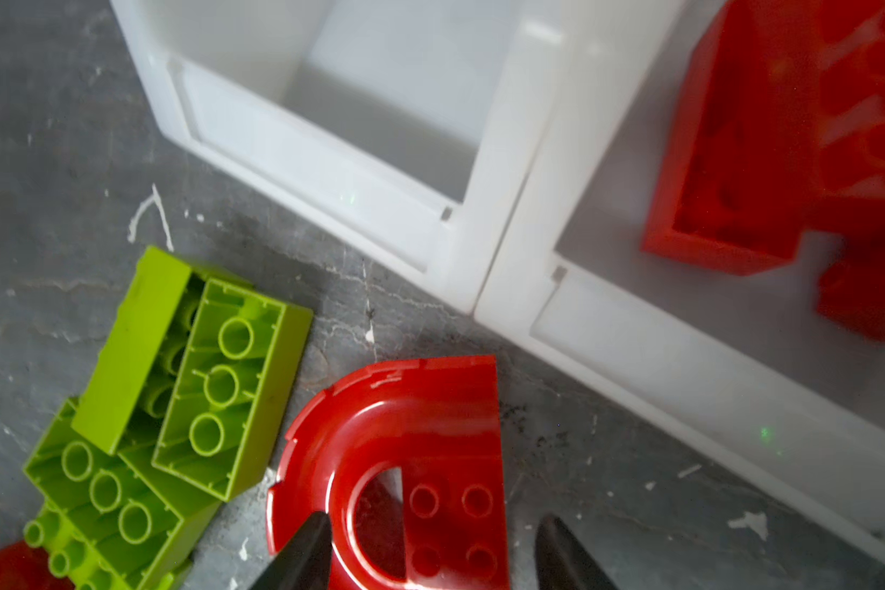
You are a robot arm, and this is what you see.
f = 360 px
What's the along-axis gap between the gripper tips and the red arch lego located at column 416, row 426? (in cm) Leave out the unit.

2.7

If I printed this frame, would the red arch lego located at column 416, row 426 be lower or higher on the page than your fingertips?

higher

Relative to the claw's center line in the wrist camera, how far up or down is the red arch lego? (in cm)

up by 0.8

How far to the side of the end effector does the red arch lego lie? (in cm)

left by 0.5

